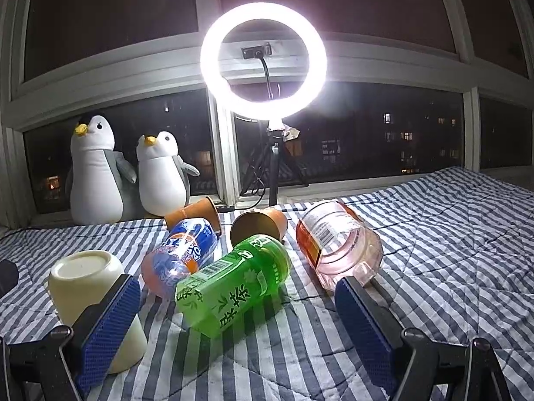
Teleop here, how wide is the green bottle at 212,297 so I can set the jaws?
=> 56 millimetres
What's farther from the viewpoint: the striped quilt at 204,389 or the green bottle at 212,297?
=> The green bottle
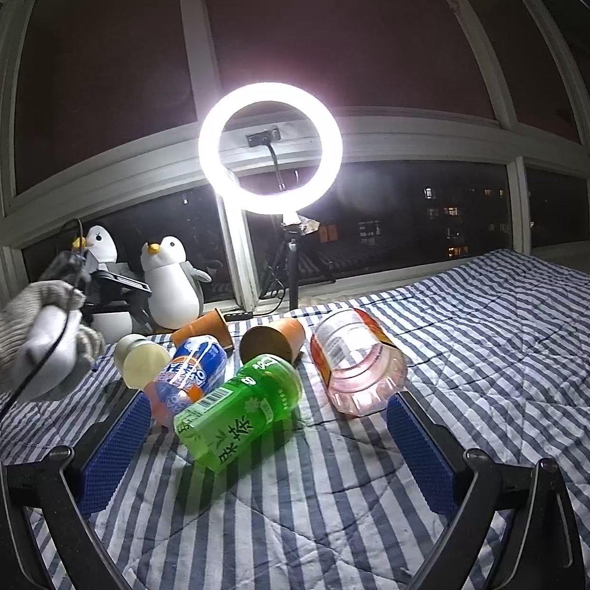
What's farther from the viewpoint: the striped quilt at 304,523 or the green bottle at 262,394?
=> The green bottle
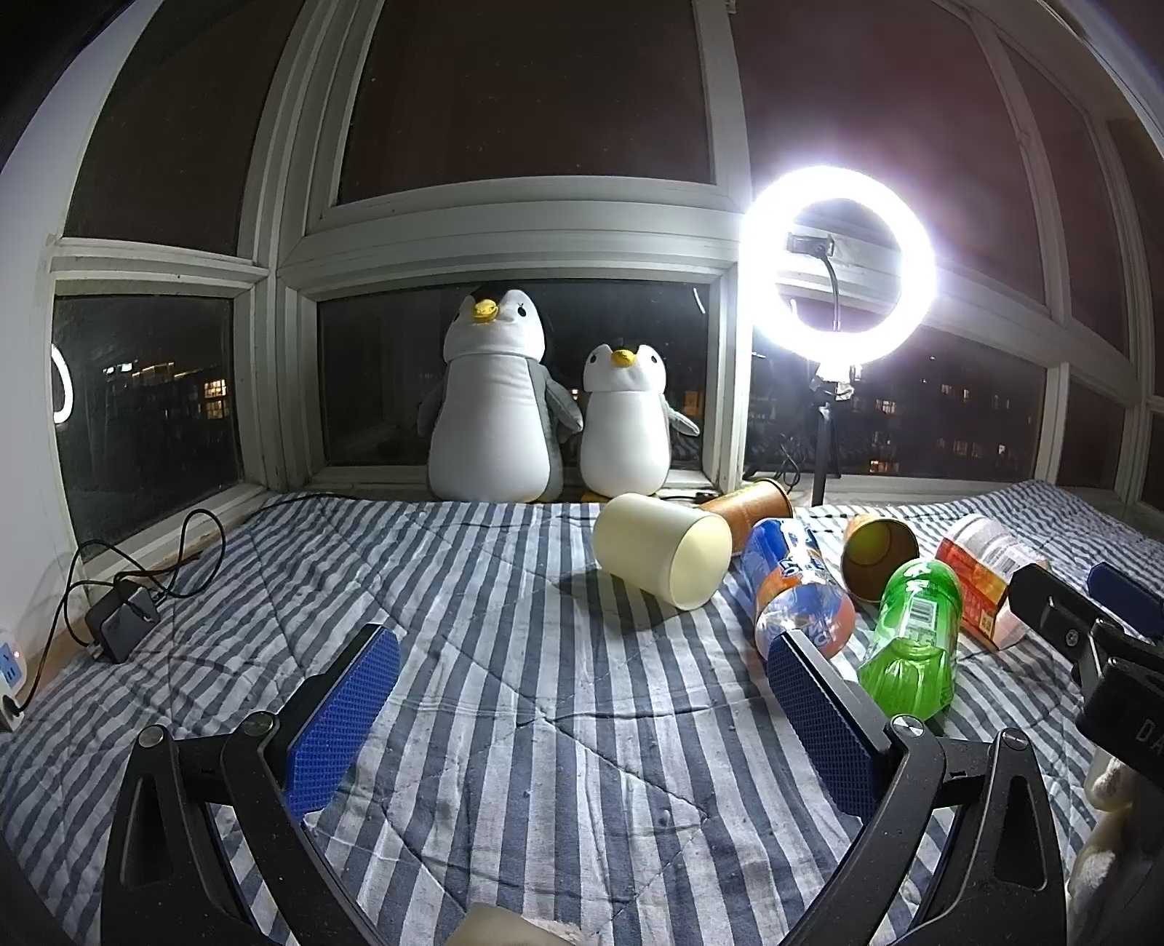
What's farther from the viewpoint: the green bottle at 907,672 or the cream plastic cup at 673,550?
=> The cream plastic cup
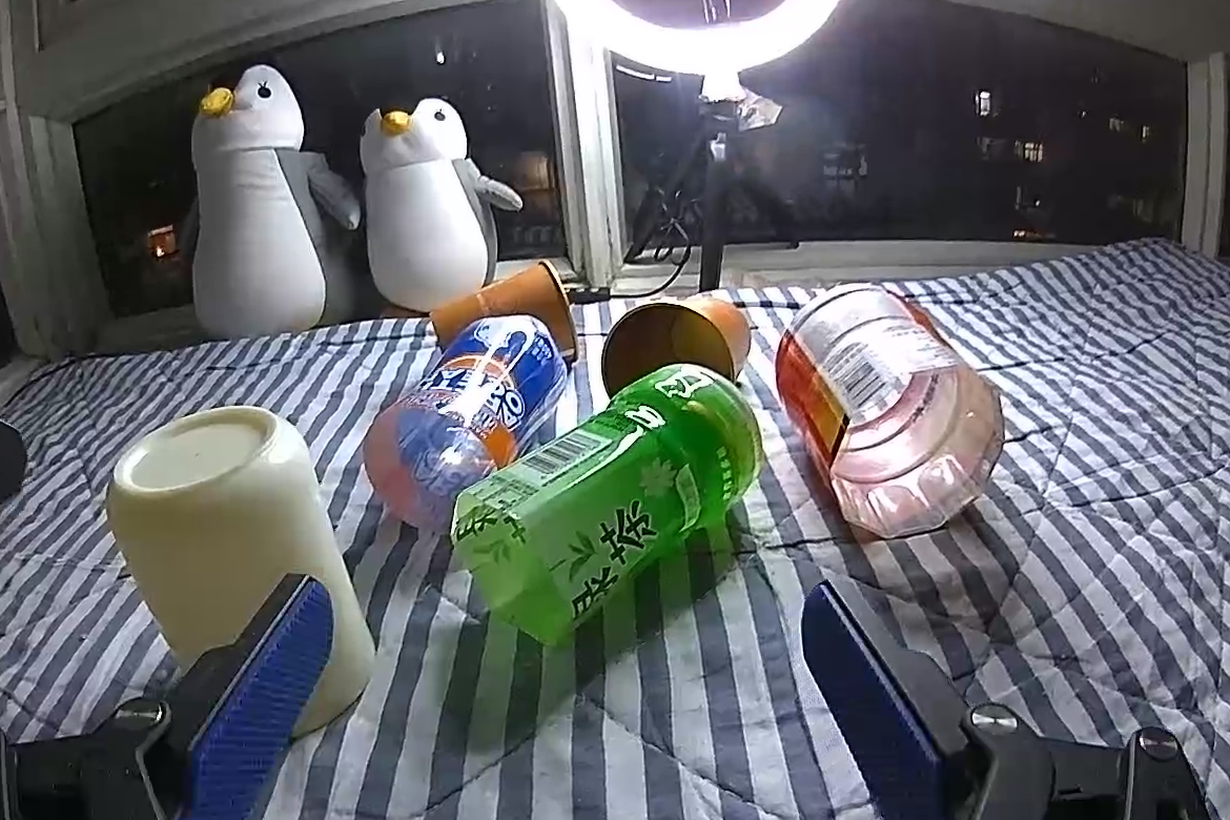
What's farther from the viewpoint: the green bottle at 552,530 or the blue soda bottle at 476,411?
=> The blue soda bottle
